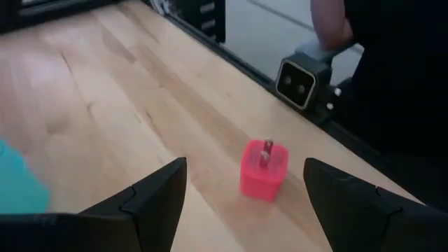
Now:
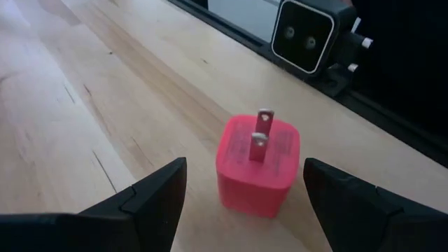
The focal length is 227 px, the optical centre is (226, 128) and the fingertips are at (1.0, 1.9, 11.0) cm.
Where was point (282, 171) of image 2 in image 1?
[277, 173]
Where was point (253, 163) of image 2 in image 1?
[261, 168]
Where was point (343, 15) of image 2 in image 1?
[320, 74]
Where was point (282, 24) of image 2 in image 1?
[283, 75]
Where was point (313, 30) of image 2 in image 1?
[303, 81]
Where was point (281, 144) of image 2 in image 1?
[277, 158]
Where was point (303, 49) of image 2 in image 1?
[297, 92]
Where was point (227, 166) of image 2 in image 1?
[247, 169]
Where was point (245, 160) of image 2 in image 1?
[256, 166]
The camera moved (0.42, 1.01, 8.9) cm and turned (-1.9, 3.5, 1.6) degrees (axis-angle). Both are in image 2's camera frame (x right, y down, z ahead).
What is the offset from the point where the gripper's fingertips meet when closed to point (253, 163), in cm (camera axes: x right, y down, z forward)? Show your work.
In image 1: (261, 168)
Lens distortion: small
Without the rotation = (261, 168) rotated by (1.9, -3.5, -1.6) degrees = (248, 159)
Shift in x = 248 − 253 = -5 px, too small to triangulate
Depth by eye ≈ 10.2 cm
Right of the camera = (x − centre x) × depth / focal length = (253 − 226) × 10.2 / 227 = 1.2 cm
Down from the camera = (y − centre y) × depth / focal length = (163 − 128) × 10.2 / 227 = 1.6 cm
From the fingertips = (right, down, depth) − fingertips = (1.2, 1.6, 10.2) − (1.0, 1.9, 11.0) = (0.2, -0.3, -0.8) cm
Would closing now pinch that exact spot? yes
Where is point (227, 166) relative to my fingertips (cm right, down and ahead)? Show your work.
In image 1: (247, 169)
Lens distortion: small
Without the rotation = (247, 169) rotated by (1.9, -3.5, -1.6) degrees = (234, 161)
Shift in x = 234 − 227 = 7 px, too small to triangulate
Depth by eye ≈ 10.1 cm
Right of the camera = (x − centre x) × depth / focal length = (227 − 226) × 10.1 / 227 = 0.0 cm
Down from the camera = (y − centre y) × depth / focal length = (166 − 128) × 10.1 / 227 = 1.7 cm
From the fingertips = (right, down, depth) − fingertips = (0.0, 1.7, 10.1) − (1.0, 1.9, 11.0) = (-1.0, -0.2, -0.9) cm
Would closing now pinch that exact spot? yes
